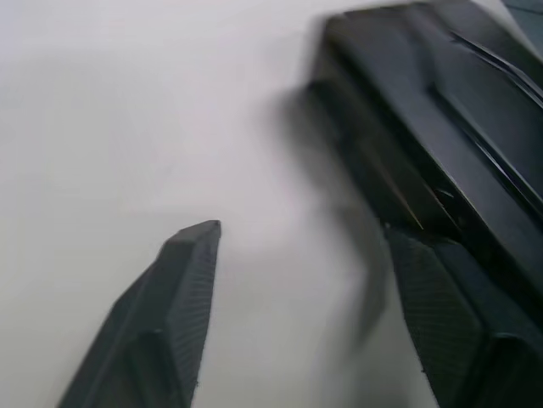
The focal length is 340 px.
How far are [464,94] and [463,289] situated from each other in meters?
0.06

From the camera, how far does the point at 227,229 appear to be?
0.10 m

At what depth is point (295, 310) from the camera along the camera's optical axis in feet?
0.32

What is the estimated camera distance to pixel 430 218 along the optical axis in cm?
8.8

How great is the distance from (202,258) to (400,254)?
0.168 ft

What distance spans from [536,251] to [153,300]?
84 millimetres

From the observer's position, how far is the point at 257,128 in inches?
4.87

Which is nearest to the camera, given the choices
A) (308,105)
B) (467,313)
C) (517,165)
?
(467,313)

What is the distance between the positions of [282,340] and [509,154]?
0.08 m

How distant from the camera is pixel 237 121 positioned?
124 millimetres

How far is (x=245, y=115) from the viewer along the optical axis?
0.13m

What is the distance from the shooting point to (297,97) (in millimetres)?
132

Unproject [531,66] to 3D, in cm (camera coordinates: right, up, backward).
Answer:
(8.4, 4.5, -10.6)

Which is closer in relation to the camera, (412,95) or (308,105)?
(412,95)

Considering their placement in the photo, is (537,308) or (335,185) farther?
(335,185)

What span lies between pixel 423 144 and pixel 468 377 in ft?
0.18

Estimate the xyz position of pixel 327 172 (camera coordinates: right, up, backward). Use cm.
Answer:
(2.0, 1.2, -11.9)

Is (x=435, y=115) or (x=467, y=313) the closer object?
(x=467, y=313)

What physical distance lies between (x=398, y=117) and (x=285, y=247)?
0.05 metres

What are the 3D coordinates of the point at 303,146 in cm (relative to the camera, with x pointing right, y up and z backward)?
(1.2, 2.1, -12.3)

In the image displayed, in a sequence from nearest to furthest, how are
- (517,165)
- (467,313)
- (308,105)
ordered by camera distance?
1. (467,313)
2. (517,165)
3. (308,105)

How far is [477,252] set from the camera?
0.259ft

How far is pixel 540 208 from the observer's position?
7.6 centimetres
